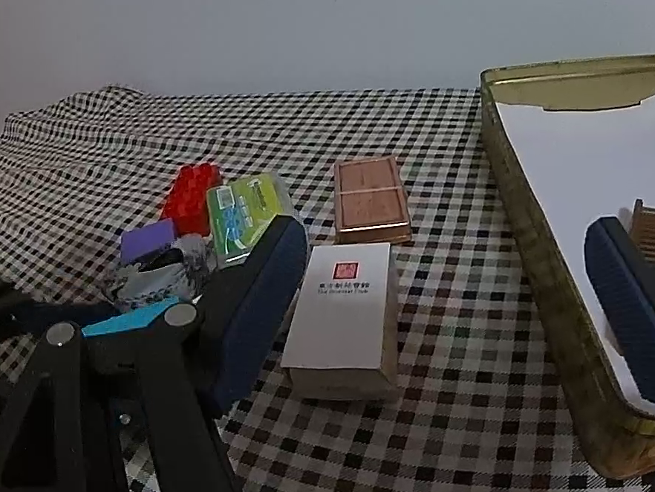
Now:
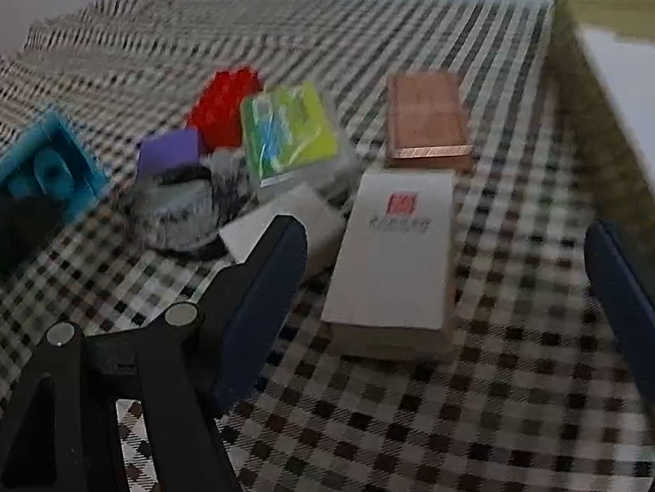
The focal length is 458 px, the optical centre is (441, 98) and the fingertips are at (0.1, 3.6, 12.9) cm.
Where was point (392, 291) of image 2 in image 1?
[338, 341]
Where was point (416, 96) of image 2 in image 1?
[360, 179]
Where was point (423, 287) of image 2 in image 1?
[364, 336]
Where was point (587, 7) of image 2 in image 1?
[515, 86]
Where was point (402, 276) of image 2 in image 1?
[347, 330]
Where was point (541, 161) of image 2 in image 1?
[473, 229]
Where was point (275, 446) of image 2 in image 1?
[249, 477]
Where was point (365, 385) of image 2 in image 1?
[324, 424]
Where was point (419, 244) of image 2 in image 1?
[361, 304]
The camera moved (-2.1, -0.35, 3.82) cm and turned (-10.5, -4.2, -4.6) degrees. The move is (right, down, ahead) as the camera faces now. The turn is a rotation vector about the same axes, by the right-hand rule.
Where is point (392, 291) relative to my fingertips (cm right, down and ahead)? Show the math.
Same point in image 1: (338, 341)
Lens distortion: too large to triangulate
Depth ~ 16.2 cm
Right of the camera ~ -1.9 cm
Down from the camera ~ 7.3 cm
Offset = (right, down, depth) - fingertips = (-1.9, 7.3, 16.2) - (0.1, 3.6, 12.9) = (-2.0, 3.7, 3.3) cm
Is that point where the fingertips would close? no
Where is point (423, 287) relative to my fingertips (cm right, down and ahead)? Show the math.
Same point in image 1: (364, 336)
Lens distortion: too large to triangulate
Depth ~ 16.3 cm
Right of the camera ~ -0.7 cm
Down from the camera ~ 7.1 cm
Offset = (right, down, depth) - fingertips = (-0.7, 7.1, 16.3) - (0.1, 3.6, 12.9) = (-0.8, 3.5, 3.4) cm
Is that point where the fingertips would close? no
